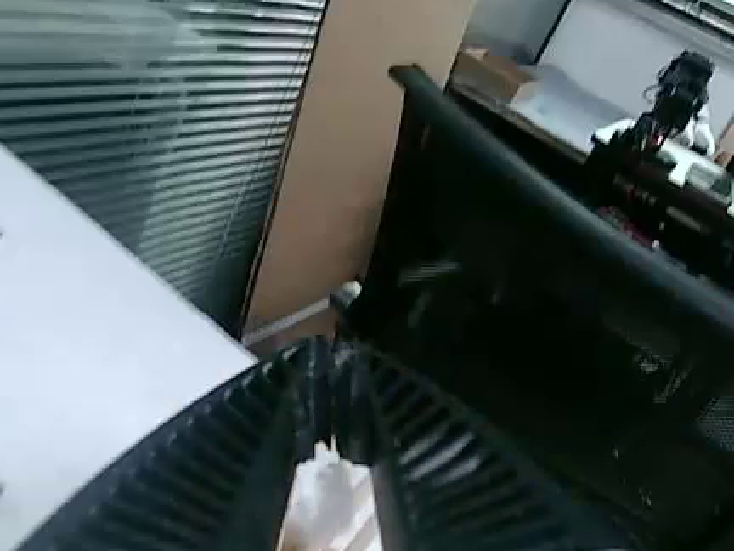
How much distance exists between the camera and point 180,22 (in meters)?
0.958

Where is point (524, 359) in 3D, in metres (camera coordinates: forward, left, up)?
(0.660, -0.135, -0.072)

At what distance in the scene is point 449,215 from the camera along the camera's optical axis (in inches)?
25.95

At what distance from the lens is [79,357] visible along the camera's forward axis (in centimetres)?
49.2

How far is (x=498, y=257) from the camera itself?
628 mm

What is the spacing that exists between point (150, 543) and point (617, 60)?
81.41 inches

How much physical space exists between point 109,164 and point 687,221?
2.861 ft

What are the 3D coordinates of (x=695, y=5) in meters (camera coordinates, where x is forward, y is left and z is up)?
(2.023, -0.882, 0.722)

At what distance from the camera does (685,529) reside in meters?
0.621

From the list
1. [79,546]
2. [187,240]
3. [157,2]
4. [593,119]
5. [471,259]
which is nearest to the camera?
[79,546]

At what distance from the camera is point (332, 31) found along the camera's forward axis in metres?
1.041

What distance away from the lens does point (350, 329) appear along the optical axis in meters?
0.830

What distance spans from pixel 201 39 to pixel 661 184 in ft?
2.332

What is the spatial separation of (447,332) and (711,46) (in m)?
1.481

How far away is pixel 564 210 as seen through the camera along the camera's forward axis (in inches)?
21.32

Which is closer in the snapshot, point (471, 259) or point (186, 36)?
point (471, 259)

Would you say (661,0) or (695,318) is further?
(661,0)
